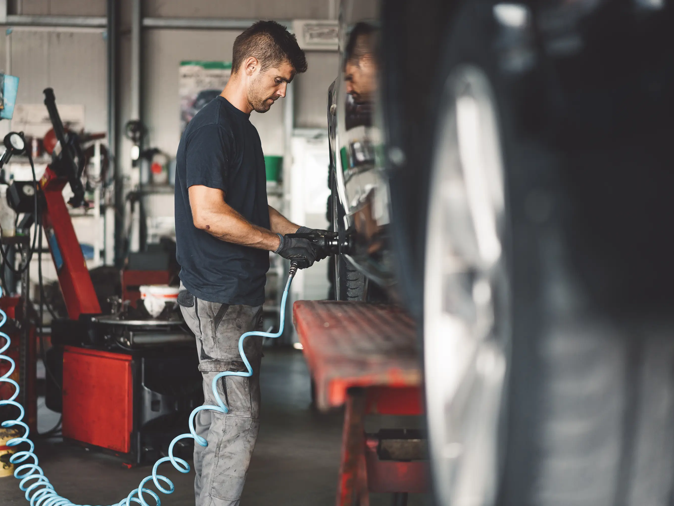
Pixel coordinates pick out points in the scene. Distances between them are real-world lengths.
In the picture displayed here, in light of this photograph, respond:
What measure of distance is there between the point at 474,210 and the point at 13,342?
10.9ft

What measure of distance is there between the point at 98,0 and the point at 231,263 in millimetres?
6972

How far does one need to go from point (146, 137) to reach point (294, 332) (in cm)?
278

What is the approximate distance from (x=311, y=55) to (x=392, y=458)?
704 centimetres

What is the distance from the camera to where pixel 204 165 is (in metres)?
2.12

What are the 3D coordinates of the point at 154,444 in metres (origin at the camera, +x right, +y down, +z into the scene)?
(-0.88, 0.92, 3.45)

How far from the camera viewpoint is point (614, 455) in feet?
2.33

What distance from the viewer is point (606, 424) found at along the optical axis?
0.71 m

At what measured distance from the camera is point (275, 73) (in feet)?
7.55

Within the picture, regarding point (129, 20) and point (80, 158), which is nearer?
point (80, 158)

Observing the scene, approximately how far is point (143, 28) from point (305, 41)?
6.14ft

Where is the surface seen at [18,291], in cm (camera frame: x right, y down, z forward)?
(-346, 42, 773)

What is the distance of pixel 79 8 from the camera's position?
8.09 metres

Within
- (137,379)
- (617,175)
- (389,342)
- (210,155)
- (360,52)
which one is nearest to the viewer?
(617,175)

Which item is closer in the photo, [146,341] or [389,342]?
[389,342]

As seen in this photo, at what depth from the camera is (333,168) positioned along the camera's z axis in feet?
8.24

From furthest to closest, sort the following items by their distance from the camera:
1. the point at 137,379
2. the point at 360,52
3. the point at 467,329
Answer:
1. the point at 137,379
2. the point at 360,52
3. the point at 467,329

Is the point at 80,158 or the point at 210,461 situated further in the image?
the point at 80,158

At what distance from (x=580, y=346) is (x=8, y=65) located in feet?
28.1

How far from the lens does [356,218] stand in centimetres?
174

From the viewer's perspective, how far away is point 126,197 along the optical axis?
7978mm

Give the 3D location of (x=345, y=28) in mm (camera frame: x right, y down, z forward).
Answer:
(22, -561, 1797)

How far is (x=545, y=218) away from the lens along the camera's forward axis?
2.31 ft
